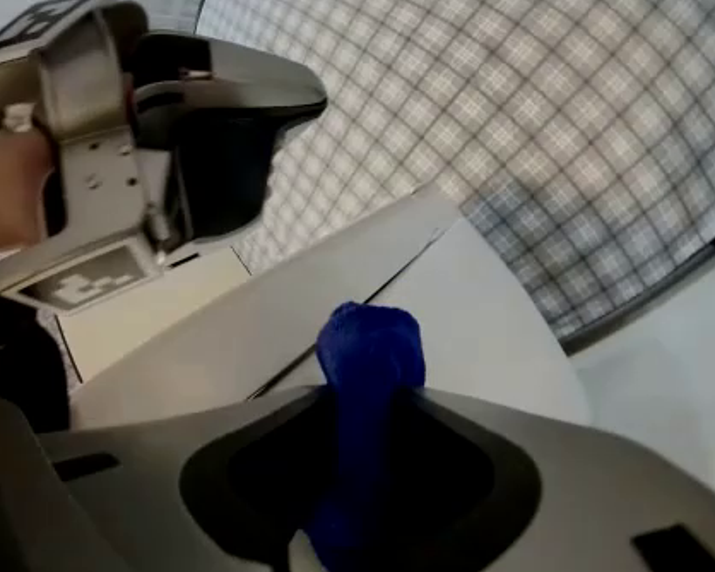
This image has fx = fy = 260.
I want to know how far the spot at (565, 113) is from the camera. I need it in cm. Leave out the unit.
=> 30.8
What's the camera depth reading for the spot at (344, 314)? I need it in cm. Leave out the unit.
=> 11.8
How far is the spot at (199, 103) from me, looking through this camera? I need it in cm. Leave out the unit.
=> 8.8
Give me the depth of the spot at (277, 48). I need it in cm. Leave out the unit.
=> 55.1
